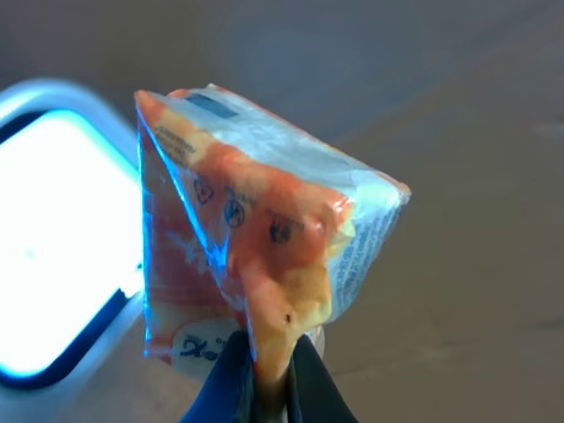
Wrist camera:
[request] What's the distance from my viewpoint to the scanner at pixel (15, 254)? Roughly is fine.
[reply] 0.12 m.
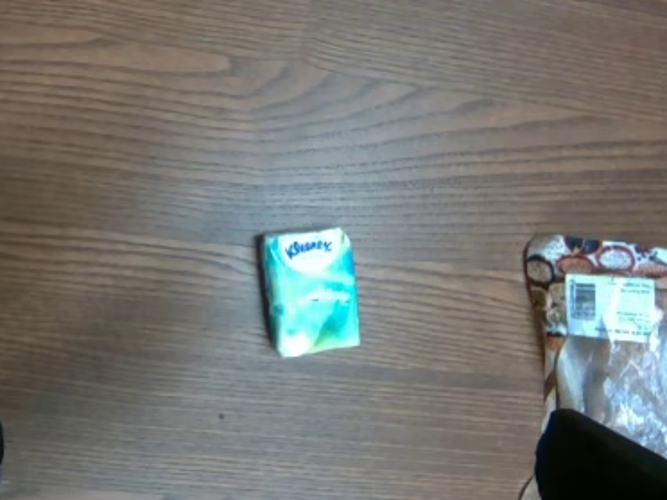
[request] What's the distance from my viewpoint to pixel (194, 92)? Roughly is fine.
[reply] 0.37 m.
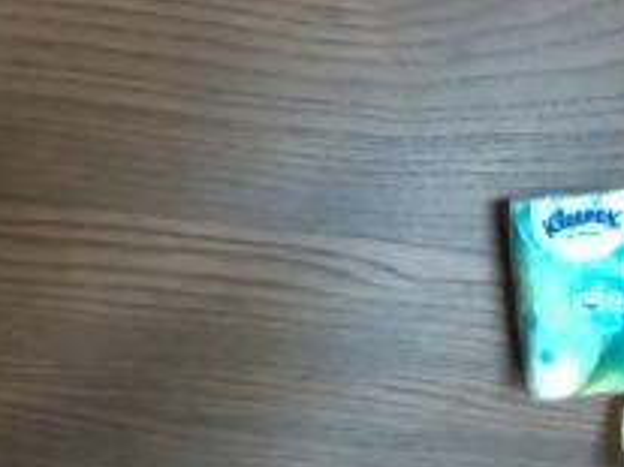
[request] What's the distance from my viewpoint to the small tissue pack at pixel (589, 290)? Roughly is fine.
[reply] 0.35 m.
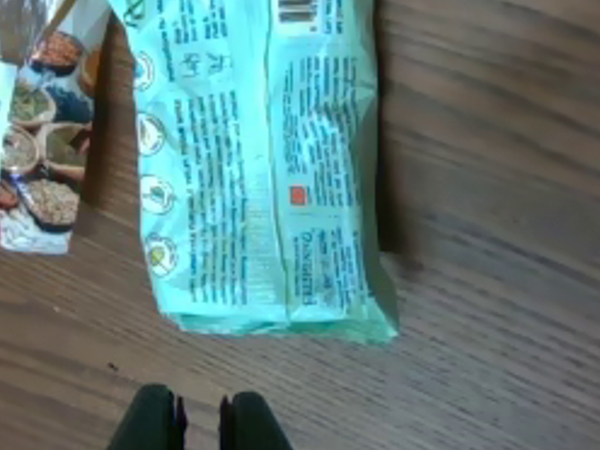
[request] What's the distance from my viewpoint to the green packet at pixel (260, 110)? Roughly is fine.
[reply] 0.21 m.
